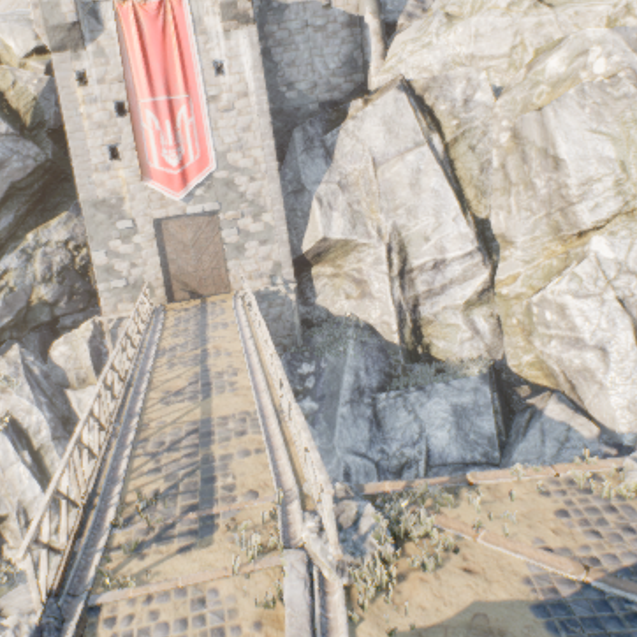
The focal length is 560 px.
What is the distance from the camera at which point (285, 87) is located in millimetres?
26991

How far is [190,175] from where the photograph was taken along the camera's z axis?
24249 millimetres

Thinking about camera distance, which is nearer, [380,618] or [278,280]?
[380,618]

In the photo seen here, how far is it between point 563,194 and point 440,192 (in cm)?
509

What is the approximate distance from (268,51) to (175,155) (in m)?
7.69

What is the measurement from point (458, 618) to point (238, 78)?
72.0 ft

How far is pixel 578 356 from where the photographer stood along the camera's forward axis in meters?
20.9

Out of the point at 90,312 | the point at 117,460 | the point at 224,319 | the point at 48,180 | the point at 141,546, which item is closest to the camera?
the point at 141,546

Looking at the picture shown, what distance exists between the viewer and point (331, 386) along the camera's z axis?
24.9m

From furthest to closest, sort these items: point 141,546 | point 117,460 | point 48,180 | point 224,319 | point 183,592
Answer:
point 48,180 → point 224,319 → point 117,460 → point 141,546 → point 183,592

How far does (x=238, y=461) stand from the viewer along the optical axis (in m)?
11.9

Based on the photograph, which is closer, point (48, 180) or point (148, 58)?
point (148, 58)

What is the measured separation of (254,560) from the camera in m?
9.13

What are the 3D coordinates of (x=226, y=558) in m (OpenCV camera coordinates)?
(-1.48, 3.60, 9.22)

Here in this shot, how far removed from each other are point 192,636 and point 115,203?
19816 millimetres

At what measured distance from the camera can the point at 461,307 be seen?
24.6m

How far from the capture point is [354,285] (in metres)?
26.4

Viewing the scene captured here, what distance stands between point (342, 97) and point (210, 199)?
29.5 feet

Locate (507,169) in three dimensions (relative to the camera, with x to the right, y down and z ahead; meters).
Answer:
(7.94, -6.46, 24.20)

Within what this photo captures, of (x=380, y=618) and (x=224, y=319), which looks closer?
(x=380, y=618)

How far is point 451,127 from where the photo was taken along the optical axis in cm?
2562

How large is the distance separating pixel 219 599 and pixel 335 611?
170 centimetres

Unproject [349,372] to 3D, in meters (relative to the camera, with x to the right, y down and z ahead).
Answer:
(1.18, 2.09, 24.83)
